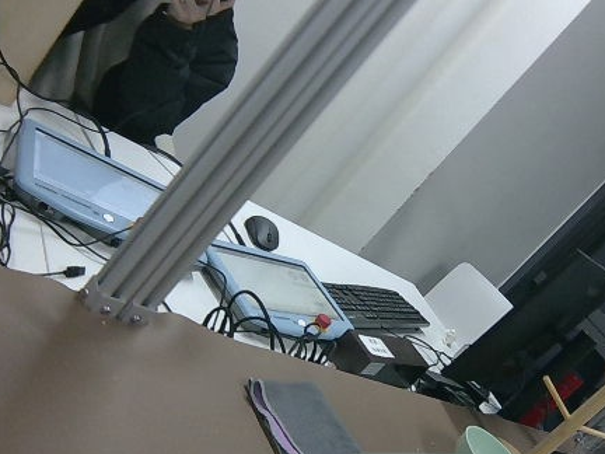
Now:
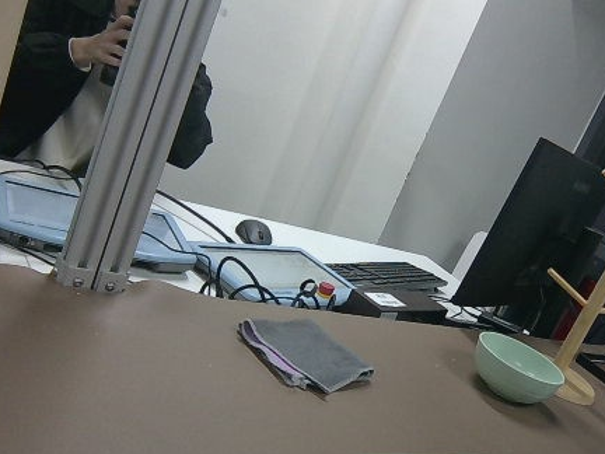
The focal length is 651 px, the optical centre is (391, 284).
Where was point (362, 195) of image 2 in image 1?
[365, 194]
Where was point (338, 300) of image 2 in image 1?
[330, 334]
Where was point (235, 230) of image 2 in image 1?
[245, 225]
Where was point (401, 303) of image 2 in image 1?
[389, 353]
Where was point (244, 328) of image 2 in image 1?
[253, 388]
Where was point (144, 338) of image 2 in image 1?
[160, 389]
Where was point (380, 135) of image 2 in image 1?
[400, 142]
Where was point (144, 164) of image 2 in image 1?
[209, 216]
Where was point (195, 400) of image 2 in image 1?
out of view
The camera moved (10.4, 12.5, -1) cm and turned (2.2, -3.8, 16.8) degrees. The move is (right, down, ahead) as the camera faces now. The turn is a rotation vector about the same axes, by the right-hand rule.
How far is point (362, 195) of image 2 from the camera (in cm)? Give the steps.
Same point in image 1: (365, 194)
Lens distortion: small
Without the rotation = (365, 194) rotated by (-2.2, 3.8, -16.8) degrees = (386, 224)
Parallax in y = 224 - 195 = 29 px
Pixels from centre = 224 - 284 = -60 px
Depth = (focal length × move down - pixels from centre × move ahead) / parallax = (651 × 12.5 - (-60) × (-1)) / 29 = (8137.5 - 60) / 29 = 8077.5 / 29 = 278.5 cm
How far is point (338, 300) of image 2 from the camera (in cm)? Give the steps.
Same point in image 1: (330, 334)
Lens distortion: small
Without the rotation = (330, 334) rotated by (-2.2, 3.8, -16.8) degrees = (393, 368)
Parallax in y = 368 - 300 = 68 px
Pixels from centre = 368 - 284 = 84 px
Depth = (focal length × move down - pixels from centre × move ahead) / parallax = (651 × 12.5 - 84 × (-1)) / 68 = (8137.5 - (-84)) / 68 = 8221.5 / 68 = 120.9 cm
